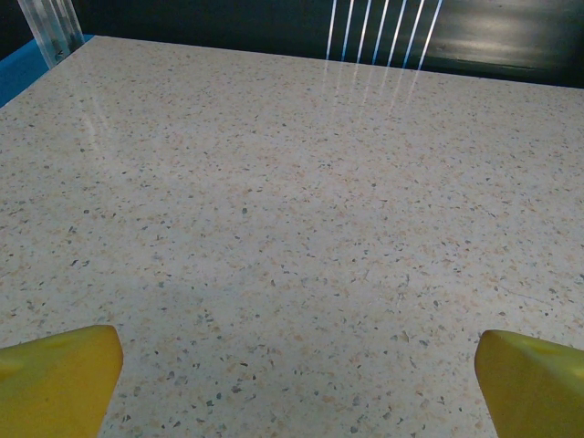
Say the depth of the surface at (192, 405). I need it in mm. 152 millimetres
Looking at this photo, what's the depth of the surface at (406, 378) in mm? 166 millimetres
How much extra distance from the camera does the surface at (178, 94) have compared with the surface at (176, 273) in mm? 132 millimetres
Who's farther from the camera here, the surface at (418, 115) or the surface at (149, 297)? The surface at (418, 115)
From this vantage point, how far off is the surface at (48, 164) in mm? 252 millimetres
How far do you reckon the surface at (192, 405) is from the surface at (178, 94) in mm? 271 millimetres
